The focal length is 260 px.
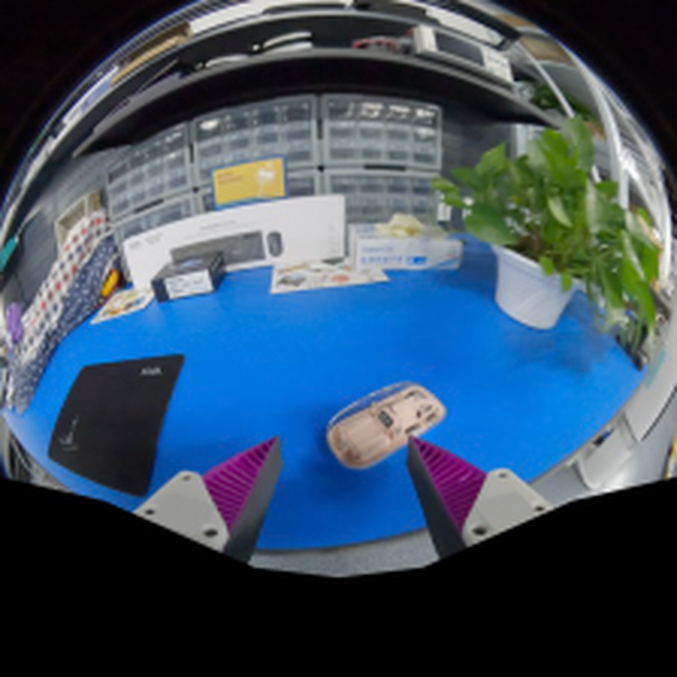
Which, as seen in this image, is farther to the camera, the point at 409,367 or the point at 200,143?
the point at 200,143

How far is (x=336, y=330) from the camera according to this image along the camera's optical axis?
1.148 feet

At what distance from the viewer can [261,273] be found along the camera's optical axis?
52.1 centimetres

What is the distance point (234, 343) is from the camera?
0.338 meters

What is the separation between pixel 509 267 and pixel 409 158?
360 mm

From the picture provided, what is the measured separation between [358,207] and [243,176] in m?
0.268

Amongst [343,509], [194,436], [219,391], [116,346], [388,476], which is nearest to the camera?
[343,509]

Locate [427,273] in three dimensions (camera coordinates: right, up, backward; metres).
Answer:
(0.175, 0.127, -0.493)

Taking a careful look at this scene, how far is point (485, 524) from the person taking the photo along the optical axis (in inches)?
2.39

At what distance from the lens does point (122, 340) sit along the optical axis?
0.361 metres

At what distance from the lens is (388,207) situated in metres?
0.565

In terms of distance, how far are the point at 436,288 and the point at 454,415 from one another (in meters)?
0.272

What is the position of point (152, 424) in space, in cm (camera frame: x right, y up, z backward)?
(-20.5, -9.6, -22.4)

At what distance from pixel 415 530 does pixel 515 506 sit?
0.385 ft

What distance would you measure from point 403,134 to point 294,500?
67.3 cm

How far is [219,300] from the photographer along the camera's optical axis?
0.440 metres

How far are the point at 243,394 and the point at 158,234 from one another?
461 millimetres

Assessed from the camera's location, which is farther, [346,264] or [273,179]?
[346,264]

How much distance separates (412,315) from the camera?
372 millimetres

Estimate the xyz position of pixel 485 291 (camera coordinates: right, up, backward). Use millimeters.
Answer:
(271, 86, -434)

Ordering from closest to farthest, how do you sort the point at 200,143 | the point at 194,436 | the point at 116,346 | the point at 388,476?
1. the point at 388,476
2. the point at 194,436
3. the point at 116,346
4. the point at 200,143

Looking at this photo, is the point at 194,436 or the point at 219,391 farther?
the point at 219,391

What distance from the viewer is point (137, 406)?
0.242m
